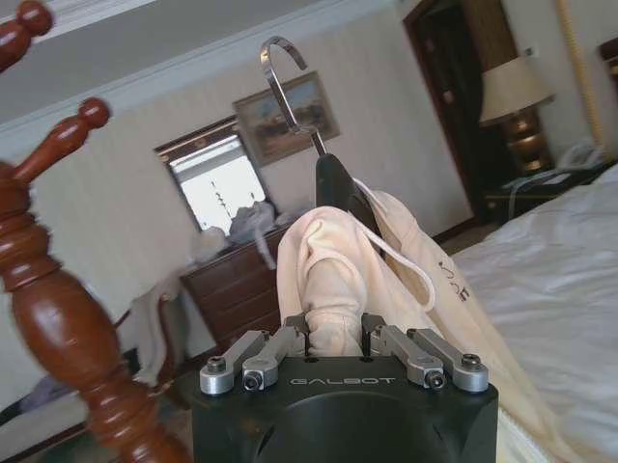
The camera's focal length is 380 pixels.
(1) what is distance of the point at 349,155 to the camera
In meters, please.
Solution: 3.56 m
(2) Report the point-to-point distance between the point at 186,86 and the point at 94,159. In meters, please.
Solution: 0.99 m
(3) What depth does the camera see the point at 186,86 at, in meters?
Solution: 3.22 m
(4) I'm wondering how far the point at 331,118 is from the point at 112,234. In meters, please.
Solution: 2.18 m
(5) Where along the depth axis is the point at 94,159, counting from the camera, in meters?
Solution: 3.13 m
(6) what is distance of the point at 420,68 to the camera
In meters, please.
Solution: 3.57 m
